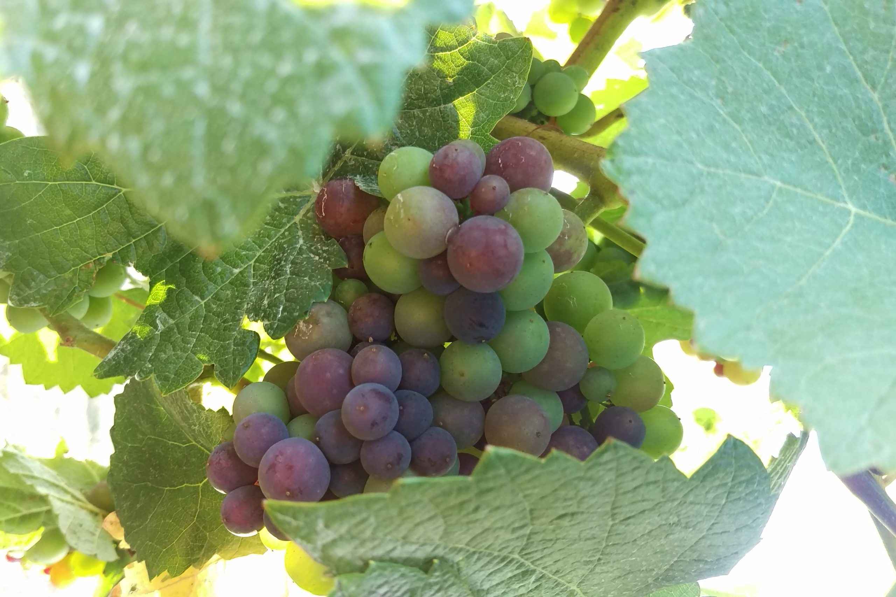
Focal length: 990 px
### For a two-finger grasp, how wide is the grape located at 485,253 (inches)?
About 0.5 inches, judging by the image.

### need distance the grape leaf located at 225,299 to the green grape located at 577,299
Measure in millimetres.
Looks like 73 millimetres.

